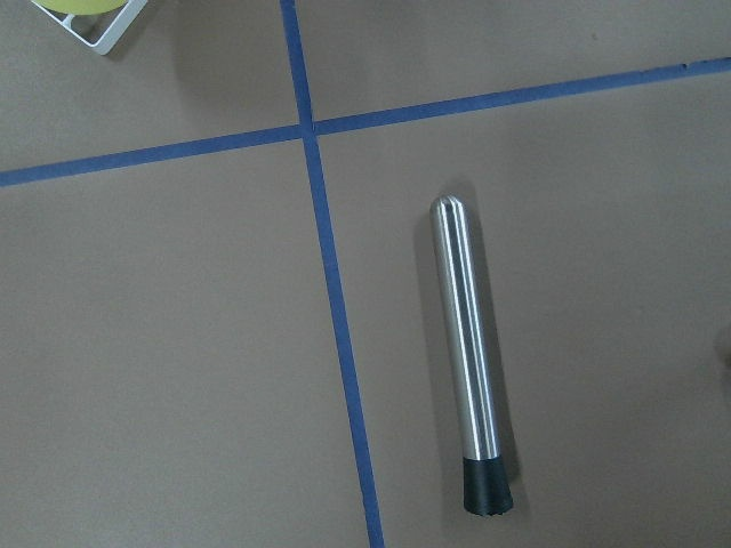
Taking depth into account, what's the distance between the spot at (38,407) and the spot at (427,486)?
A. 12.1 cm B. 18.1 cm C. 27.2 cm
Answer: C. 27.2 cm
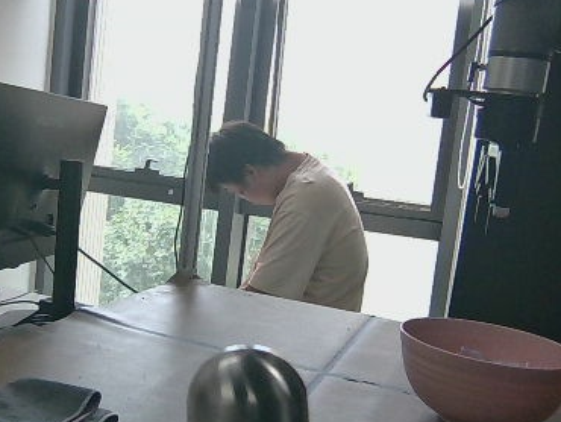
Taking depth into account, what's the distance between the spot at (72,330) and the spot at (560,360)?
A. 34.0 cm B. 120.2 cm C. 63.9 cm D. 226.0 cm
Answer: C. 63.9 cm
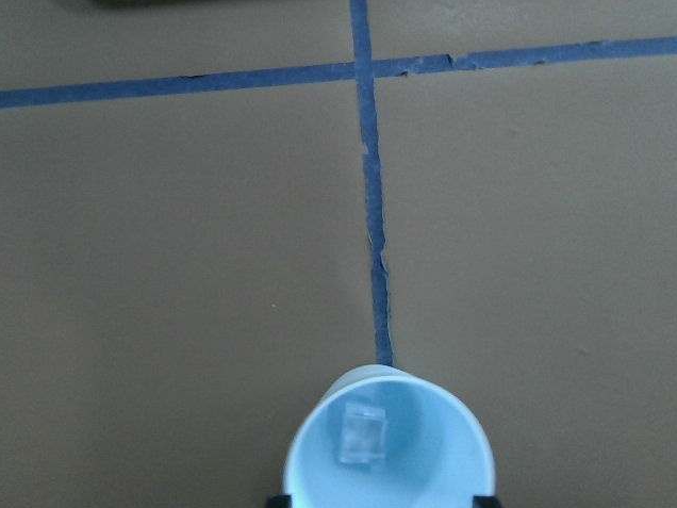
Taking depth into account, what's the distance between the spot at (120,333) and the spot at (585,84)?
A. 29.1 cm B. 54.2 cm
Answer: A. 29.1 cm
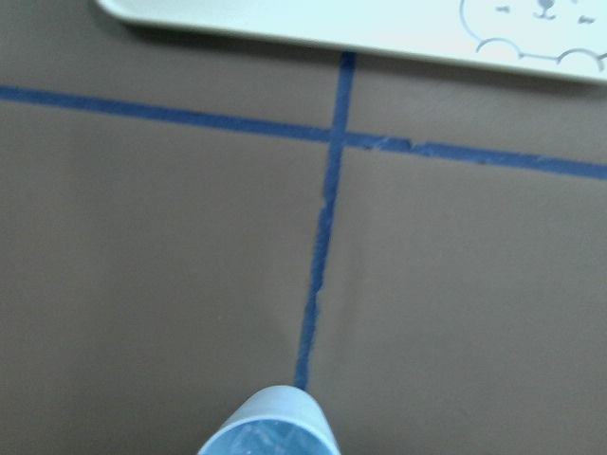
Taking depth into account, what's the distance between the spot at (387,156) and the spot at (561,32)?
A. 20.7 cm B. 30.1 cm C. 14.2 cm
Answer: C. 14.2 cm
